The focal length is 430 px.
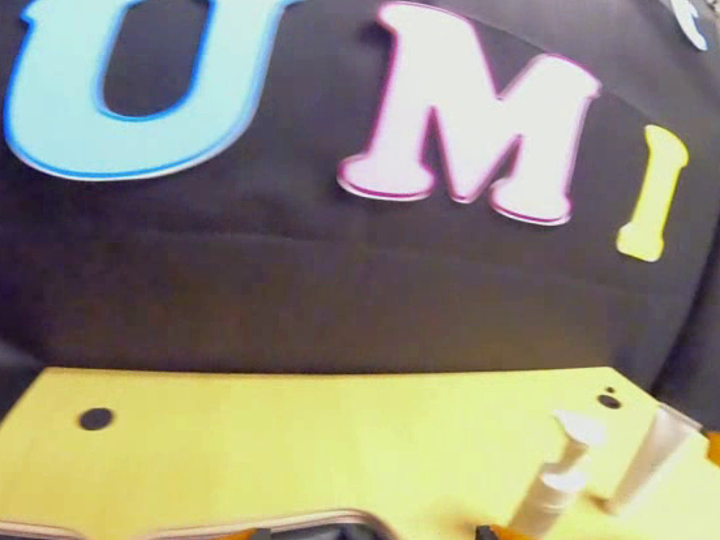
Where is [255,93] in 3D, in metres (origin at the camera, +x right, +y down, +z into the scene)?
(-0.117, -0.229, 0.424)

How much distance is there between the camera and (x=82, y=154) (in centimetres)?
37.1

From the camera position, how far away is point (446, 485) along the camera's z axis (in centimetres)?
43.5

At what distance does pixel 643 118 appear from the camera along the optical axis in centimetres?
58.1

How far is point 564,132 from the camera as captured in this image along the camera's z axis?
0.54m

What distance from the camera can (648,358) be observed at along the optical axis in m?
0.80

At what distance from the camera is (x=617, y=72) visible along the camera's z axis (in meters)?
0.54

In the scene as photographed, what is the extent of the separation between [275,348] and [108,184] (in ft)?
1.10

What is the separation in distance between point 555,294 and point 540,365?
0.581 ft

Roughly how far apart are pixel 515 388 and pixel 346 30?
683 mm

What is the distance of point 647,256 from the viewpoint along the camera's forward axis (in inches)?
27.59

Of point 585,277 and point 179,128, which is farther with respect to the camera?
point 585,277

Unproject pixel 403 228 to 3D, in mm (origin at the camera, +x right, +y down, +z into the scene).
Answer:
(55, -61, 537)

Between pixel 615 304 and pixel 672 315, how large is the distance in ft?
0.78

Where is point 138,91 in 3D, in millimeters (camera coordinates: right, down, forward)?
(-237, -231, 372)

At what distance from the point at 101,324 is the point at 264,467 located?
31.0cm

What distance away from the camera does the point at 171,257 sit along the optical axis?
48.0 centimetres

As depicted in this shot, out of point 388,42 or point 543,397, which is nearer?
point 388,42

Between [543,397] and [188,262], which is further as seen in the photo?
[543,397]

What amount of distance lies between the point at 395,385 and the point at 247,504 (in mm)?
330

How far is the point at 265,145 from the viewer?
0.46 m
